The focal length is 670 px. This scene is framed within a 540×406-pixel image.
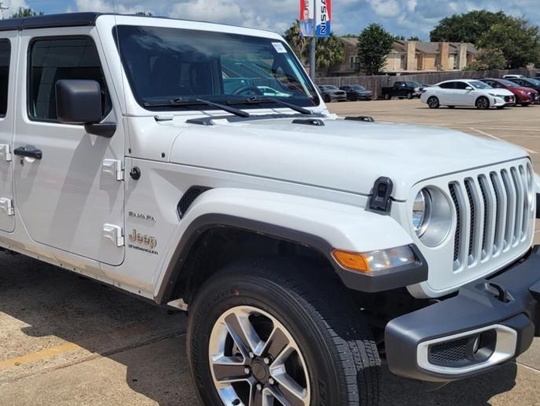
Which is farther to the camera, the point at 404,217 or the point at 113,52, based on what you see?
the point at 113,52

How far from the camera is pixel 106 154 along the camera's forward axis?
344 centimetres

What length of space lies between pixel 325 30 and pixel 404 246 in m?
16.3

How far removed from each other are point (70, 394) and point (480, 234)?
221cm

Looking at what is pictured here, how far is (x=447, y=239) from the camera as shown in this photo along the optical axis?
2710 millimetres

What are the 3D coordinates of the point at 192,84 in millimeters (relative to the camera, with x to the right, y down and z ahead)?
(-430, -659, 3742)

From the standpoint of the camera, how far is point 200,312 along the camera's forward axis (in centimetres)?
291

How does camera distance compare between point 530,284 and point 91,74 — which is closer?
point 530,284

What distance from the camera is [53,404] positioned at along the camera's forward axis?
11.0 ft

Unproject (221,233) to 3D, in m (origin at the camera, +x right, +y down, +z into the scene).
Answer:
(-0.22, 0.14, 3.02)

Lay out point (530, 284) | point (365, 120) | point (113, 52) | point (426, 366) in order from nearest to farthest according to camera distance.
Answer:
1. point (426, 366)
2. point (530, 284)
3. point (113, 52)
4. point (365, 120)

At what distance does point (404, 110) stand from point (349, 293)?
30000 millimetres

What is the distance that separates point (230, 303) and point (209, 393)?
476 millimetres

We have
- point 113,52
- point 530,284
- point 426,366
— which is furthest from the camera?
point 113,52

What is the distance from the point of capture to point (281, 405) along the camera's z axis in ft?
9.21

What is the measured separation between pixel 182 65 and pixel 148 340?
1.74 m

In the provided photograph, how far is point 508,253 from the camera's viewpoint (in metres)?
3.22

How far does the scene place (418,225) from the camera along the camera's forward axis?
2.71 m

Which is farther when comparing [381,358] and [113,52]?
[113,52]

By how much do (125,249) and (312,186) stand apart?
1166mm

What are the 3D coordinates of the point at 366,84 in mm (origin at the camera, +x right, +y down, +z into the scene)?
(7633, -9377, 54211)

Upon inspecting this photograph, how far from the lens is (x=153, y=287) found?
3.25 m

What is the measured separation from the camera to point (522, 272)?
3.01m
